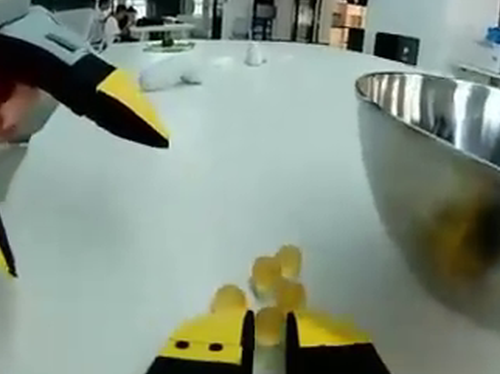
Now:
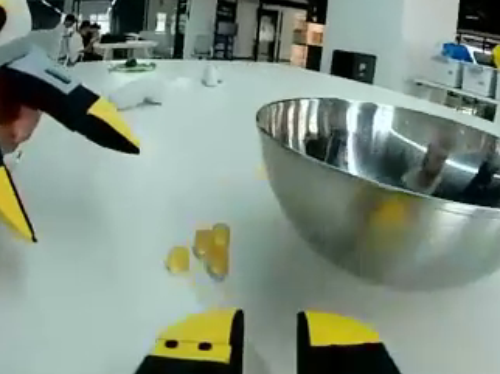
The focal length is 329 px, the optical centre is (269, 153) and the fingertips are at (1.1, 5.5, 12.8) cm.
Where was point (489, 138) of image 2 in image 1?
out of view
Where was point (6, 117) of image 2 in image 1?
out of view
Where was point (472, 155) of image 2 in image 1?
out of view
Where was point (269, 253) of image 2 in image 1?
[350, 288]
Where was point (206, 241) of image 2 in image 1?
[267, 270]
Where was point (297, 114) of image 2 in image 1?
[402, 90]
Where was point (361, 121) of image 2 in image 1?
[470, 106]
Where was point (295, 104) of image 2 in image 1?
[400, 78]
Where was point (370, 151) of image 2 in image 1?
[481, 144]
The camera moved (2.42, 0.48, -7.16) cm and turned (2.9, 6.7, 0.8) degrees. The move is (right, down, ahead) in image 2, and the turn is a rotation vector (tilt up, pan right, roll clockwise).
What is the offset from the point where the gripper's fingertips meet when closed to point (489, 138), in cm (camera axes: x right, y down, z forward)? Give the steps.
Match in image 1: out of view, so can't triangulate
Depth ≈ 20.9 cm
Right of the camera ≈ 16.8 cm
Down from the camera ≈ -1.1 cm
Offset = (right, down, depth) - fingertips = (16.8, -1.1, 20.9) - (1.1, 5.5, 12.8) = (15.7, -6.6, 8.1) cm
Is that point where the fingertips would close? no
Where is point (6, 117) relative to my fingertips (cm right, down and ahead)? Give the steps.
Match in image 1: out of view, so can't triangulate
Depth ≈ 18.0 cm
Right of the camera ≈ -18.9 cm
Down from the camera ≈ -2.6 cm
Offset = (right, down, depth) - fingertips = (-18.9, -2.6, 18.0) - (1.1, 5.5, 12.8) = (-20.0, -8.1, 5.2) cm
Is that point where the fingertips would close? no
